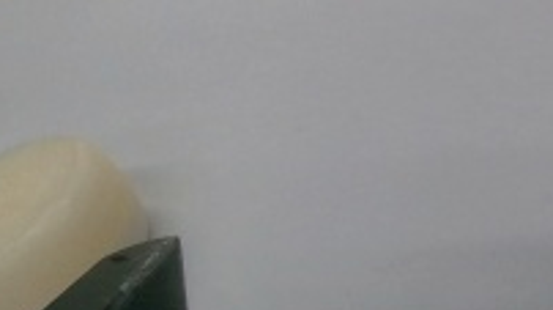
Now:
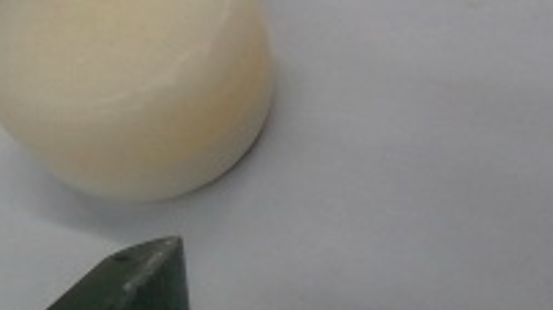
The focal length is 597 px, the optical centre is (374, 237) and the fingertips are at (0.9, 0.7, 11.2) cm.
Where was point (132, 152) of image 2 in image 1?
[20, 291]
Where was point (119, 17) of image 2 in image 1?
[5, 199]
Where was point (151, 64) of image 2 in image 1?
[27, 222]
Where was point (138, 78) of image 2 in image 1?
[17, 234]
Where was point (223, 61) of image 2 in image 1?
[84, 208]
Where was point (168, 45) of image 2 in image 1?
[39, 206]
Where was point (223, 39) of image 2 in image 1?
[82, 193]
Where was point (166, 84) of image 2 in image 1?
[36, 233]
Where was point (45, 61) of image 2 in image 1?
out of view
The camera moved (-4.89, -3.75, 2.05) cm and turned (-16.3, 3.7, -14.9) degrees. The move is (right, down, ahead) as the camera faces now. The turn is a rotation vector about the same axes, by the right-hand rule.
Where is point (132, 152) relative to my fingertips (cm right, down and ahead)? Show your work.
In image 1: (20, 291)
Lens distortion: small
With the camera's turn undone = (20, 291) rotated by (16.3, -3.7, 14.9) degrees = (-28, 13)
Disparity in x = -28 - 132 = -160 px
Pixels from centre = -28 - 374 = -402 px
Depth = (focal length * move right - pixels from centre * move ahead) / disparity = (597 * (-4.89) - (-402) * 2.05) / (-160) = (-2919.33 - (-824.1)) / (-160) = -2095.23 / (-160) = 13.1 cm
Right of the camera = (x - centre x) * depth / focal length = (132 - 374) * 13.1 / 597 = -5.3 cm
Down from the camera = (y - centre y) * depth / focal length = (152 - 237) * 13.1 / 597 = -1.9 cm
Offset = (right, down, depth) - fingertips = (-5.3, -1.9, 13.1) - (0.9, 0.7, 11.2) = (-6.2, -2.6, 1.9) cm
If I closed now, would that point be between the fingertips? no
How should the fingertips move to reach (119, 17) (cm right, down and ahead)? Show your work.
In image 1: (5, 199)
Lens distortion: small
With the camera's turn undone = (5, 199) rotated by (16.3, -3.7, 14.9) degrees = (-37, -99)
Disparity in x = -37 - 119 = -156 px
Pixels from centre = -37 - 374 = -411 px
Depth = (focal length * move right - pixels from centre * move ahead) / disparity = (597 * (-4.89) - (-411) * 2.05) / (-156) = (-2919.33 - (-842.55)) / (-156) = -2076.78 / (-156) = 13.3 cm
Right of the camera = (x - centre x) * depth / focal length = (119 - 374) * 13.3 / 597 = -5.7 cm
Down from the camera = (y - centre y) * depth / focal length = (17 - 237) * 13.3 / 597 = -4.9 cm
Offset = (right, down, depth) - fingertips = (-5.7, -4.9, 13.3) - (0.9, 0.7, 11.2) = (-6.6, -5.6, 2.1) cm
If I closed now, would that point be between the fingertips? no
